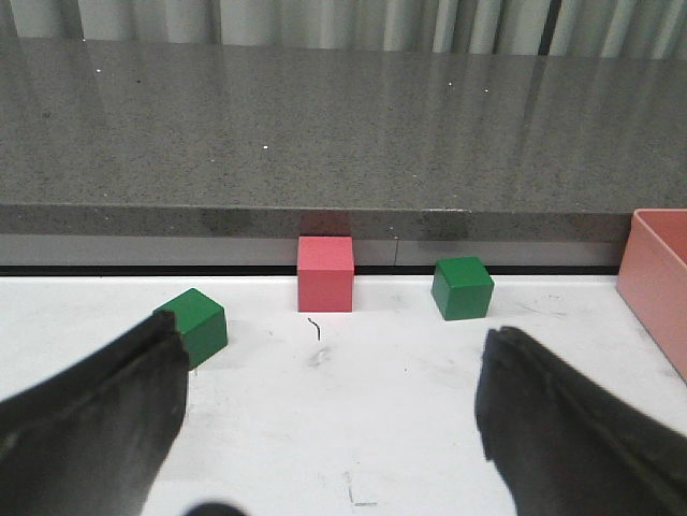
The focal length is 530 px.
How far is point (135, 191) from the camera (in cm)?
59.0
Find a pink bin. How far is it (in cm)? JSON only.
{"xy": [652, 278], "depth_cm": 55.5}
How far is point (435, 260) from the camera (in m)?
0.64
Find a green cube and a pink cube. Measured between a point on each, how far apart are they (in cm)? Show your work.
Green cube: pixel (462, 285), depth ≈ 55.0 cm
Pink cube: pixel (325, 257), depth ≈ 56.0 cm
Offset in the image plane ≈ 14.6 cm
Depth offset = 56.0 - 55.0 = 1.0 cm
Total distance = √(offset in the image plane² + depth offset²) = √(14.6² + 1.0²) = 14.6 cm
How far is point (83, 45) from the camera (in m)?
1.03
